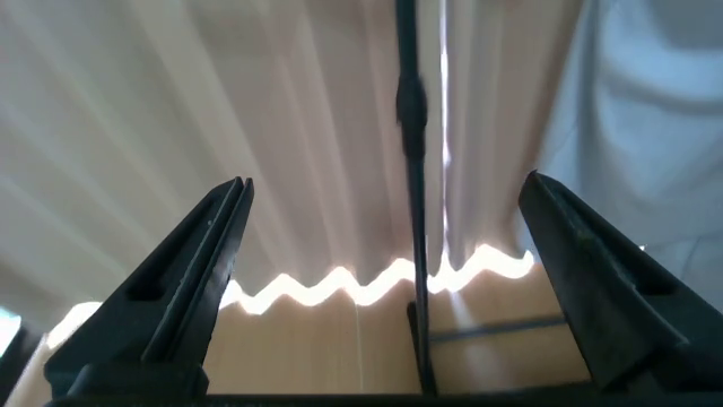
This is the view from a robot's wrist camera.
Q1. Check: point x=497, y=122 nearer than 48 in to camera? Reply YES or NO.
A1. YES

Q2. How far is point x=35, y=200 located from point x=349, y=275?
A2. 31 in

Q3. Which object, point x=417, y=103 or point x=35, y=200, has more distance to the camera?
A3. point x=35, y=200

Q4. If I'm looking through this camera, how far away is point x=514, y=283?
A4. 41 in

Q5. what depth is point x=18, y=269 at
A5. 39 in

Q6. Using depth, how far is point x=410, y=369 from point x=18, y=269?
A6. 42 in

